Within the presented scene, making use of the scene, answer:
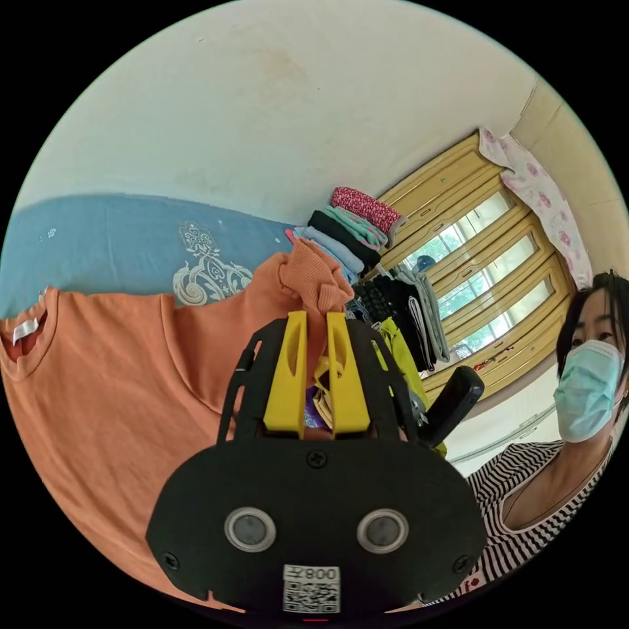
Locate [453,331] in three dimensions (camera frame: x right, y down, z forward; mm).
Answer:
(1347, 121, 1515)

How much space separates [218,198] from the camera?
26.50 inches

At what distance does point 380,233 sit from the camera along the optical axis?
3.303 feet

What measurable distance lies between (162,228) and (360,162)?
3.969 feet

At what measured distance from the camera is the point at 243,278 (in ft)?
2.02

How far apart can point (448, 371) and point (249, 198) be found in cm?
231.0

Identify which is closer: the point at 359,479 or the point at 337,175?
the point at 359,479

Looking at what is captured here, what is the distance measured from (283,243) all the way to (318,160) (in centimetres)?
52.2

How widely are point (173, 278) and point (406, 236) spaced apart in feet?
5.75

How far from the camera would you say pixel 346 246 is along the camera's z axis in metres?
1.05

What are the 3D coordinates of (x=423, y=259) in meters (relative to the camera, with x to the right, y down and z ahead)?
(1.006, -0.557, 1.514)

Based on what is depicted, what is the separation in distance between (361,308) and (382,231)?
0.49m

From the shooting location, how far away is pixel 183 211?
0.52 meters

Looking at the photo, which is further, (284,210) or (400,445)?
(284,210)

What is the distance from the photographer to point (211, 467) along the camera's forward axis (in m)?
0.04

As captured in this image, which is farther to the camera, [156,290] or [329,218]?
[329,218]

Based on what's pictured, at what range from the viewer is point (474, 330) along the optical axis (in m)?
1.41

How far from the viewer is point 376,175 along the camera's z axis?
3.812 ft

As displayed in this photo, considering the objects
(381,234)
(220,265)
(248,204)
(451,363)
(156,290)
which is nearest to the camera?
(156,290)

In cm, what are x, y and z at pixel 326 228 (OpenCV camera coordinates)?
(6.0, -54.9, 104.7)

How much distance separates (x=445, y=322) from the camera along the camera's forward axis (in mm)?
1525

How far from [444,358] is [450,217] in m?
1.33

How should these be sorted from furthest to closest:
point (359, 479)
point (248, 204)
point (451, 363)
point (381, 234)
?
point (451, 363) → point (381, 234) → point (248, 204) → point (359, 479)
